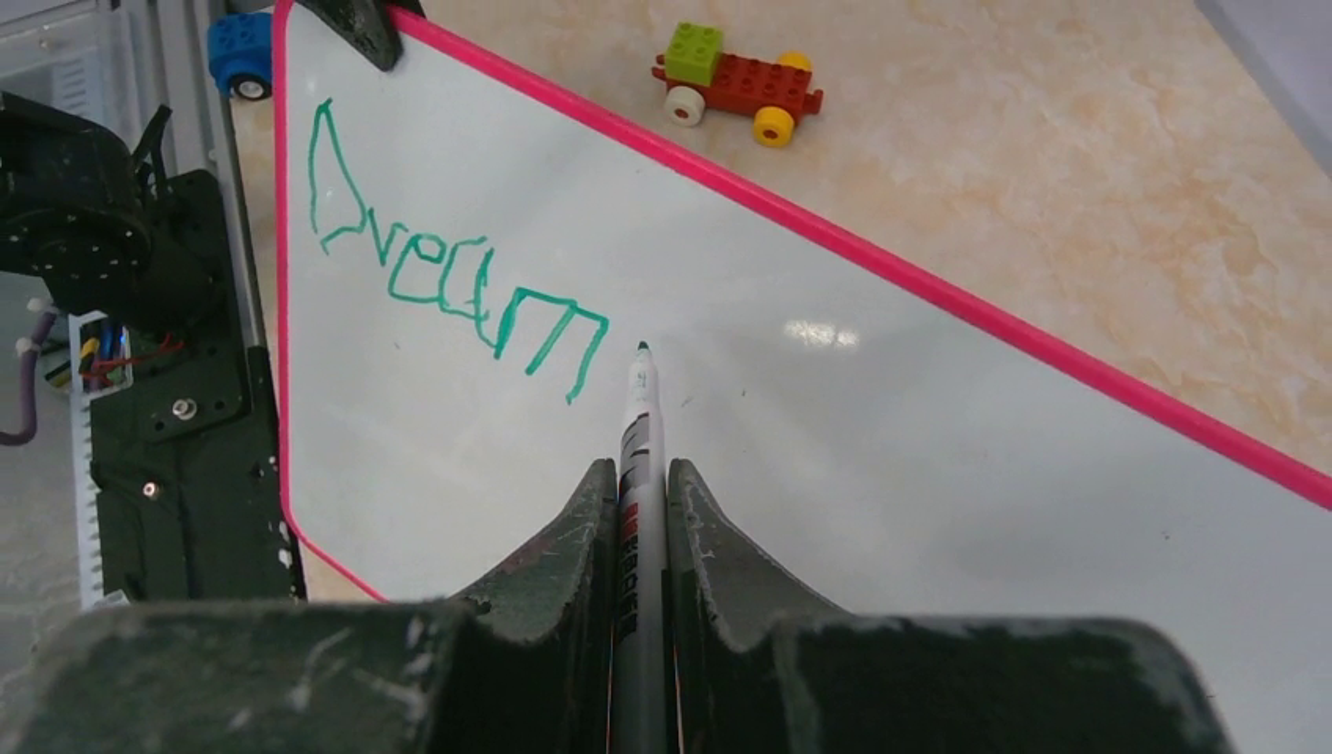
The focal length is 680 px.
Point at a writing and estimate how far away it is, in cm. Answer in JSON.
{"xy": [442, 289], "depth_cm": 25.6}
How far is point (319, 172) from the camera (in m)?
0.259
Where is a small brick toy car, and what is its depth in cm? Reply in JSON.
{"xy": [713, 79], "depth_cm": 46.1}
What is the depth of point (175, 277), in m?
0.420
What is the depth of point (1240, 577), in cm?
17.5
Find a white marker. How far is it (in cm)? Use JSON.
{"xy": [640, 690], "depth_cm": 9.4}
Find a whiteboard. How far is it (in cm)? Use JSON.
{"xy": [946, 464], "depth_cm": 19.7}
